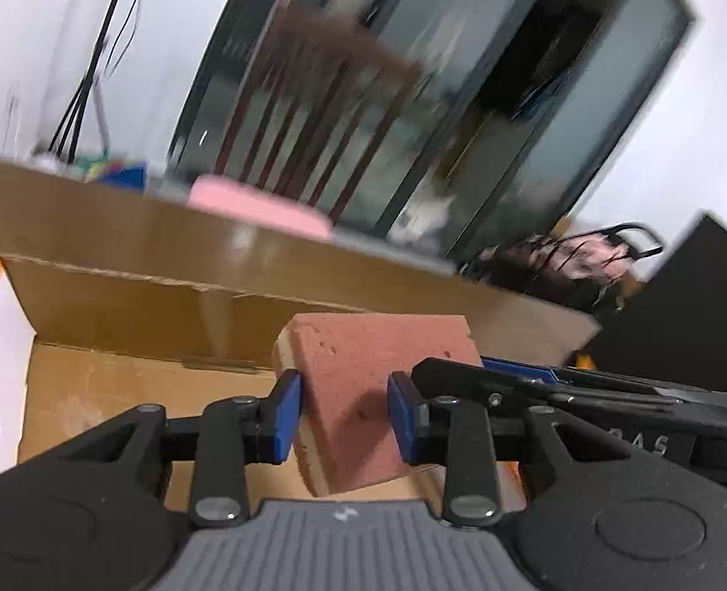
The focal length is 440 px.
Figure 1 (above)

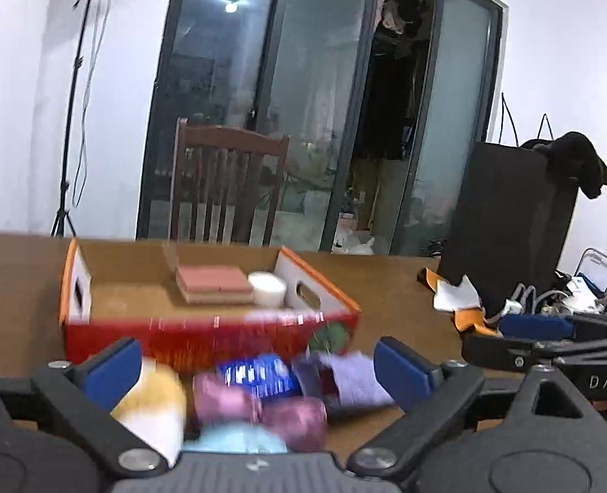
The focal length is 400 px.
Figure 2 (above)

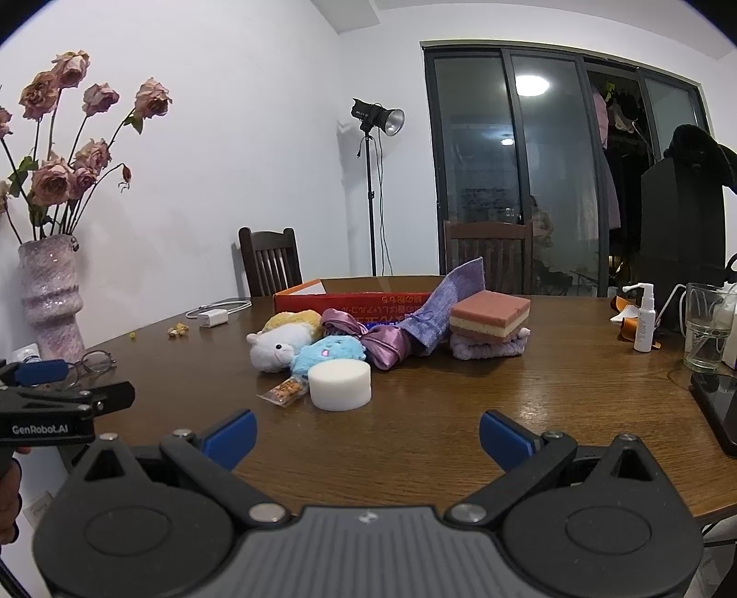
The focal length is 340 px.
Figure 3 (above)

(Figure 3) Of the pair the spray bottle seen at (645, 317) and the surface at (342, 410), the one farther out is the spray bottle seen at (645, 317).
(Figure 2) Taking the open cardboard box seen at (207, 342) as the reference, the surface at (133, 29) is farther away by 123 cm.
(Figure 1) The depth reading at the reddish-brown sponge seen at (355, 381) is 16 cm.
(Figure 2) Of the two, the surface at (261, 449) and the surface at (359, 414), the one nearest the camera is the surface at (261, 449).
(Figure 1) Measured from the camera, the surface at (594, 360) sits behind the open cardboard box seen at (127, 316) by 39 cm.
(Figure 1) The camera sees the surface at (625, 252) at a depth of 182 cm.
